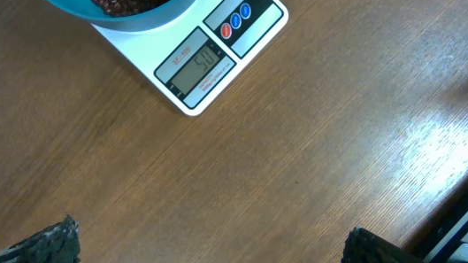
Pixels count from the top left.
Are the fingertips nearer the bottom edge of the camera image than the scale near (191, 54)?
Yes
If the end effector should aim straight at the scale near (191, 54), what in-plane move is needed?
1.0 inches to the left, then 0.8 inches up
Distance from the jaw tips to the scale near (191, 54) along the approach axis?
Roughly 9.1 inches
